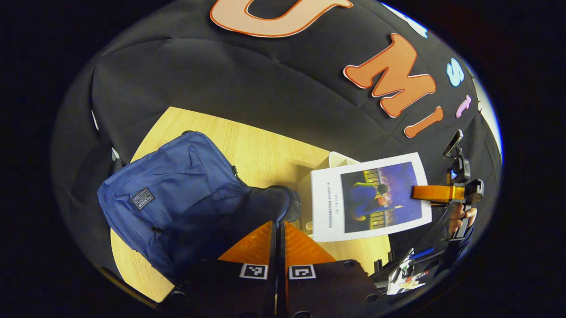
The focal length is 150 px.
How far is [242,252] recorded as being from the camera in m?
0.080

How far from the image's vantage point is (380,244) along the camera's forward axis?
1.663 feet

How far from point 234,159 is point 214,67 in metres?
0.332

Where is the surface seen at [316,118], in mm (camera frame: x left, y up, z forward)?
(-129, 174, 548)

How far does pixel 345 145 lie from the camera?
2.353 ft

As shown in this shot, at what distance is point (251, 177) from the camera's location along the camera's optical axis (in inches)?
17.52

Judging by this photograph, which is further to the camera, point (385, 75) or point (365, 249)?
point (365, 249)

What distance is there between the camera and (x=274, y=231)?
115 millimetres

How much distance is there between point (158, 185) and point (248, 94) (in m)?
0.393

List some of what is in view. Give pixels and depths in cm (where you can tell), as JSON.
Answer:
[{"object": "wooden table", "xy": [256, 150], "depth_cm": 52.4}, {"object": "white bookshelf", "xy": [339, 159], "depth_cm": 43.6}, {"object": "schoolbag", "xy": [171, 202], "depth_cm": 22.0}, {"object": "book", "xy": [370, 198]}]

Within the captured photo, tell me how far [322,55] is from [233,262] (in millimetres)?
474

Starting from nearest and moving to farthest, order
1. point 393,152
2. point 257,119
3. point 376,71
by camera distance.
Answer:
point 376,71 → point 257,119 → point 393,152

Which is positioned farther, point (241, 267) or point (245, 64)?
point (245, 64)

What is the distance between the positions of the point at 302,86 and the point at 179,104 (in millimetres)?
437

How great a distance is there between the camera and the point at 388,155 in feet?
2.474

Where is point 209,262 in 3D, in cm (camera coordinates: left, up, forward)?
(4.2, -6.8, 5.9)

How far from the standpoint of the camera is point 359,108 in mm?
477

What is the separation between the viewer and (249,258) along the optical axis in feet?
0.239
